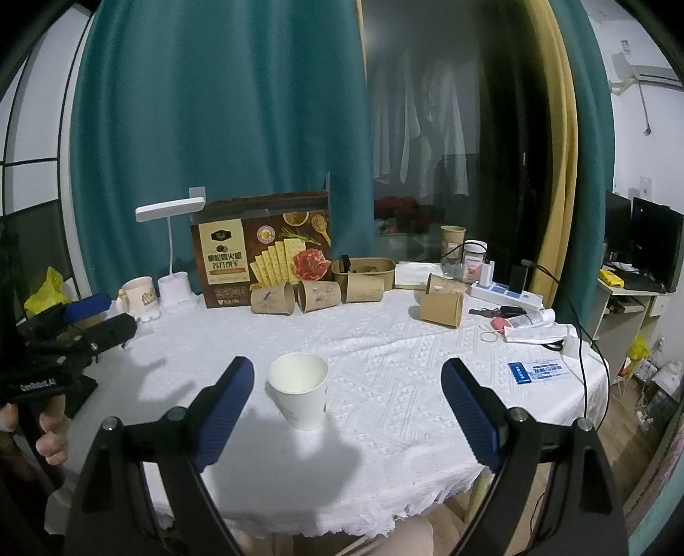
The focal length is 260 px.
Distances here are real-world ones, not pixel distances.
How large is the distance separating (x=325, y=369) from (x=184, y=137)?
0.689 m

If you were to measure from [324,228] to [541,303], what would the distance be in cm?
56.0

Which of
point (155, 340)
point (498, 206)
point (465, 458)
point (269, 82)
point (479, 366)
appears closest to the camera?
point (465, 458)

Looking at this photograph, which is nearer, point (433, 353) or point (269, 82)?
point (433, 353)

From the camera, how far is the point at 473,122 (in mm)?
1110

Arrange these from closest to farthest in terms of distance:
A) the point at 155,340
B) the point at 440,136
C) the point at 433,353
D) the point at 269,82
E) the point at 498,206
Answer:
1. the point at 433,353
2. the point at 155,340
3. the point at 269,82
4. the point at 498,206
5. the point at 440,136

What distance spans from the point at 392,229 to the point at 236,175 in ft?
2.500

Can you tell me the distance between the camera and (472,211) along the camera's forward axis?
126.7 centimetres

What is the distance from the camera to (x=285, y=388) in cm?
30.3

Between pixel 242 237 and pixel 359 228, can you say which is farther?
pixel 359 228

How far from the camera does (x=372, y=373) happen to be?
399mm

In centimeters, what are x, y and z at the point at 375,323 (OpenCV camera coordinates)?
(7.0, 9.5, 54.0)

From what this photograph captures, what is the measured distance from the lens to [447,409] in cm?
31.1

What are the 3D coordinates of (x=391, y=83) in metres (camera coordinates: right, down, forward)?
(0.244, -0.983, 1.042)

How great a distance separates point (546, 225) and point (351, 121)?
0.818 m

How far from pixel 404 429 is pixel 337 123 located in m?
0.652

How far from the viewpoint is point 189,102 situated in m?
0.507

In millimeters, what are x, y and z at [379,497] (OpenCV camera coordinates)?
(39, 232, 205)

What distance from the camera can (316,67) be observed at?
0.511 meters

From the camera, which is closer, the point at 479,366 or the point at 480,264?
the point at 479,366

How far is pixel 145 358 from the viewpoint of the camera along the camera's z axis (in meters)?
0.408

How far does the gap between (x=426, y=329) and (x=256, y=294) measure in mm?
379

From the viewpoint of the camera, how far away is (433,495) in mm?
230
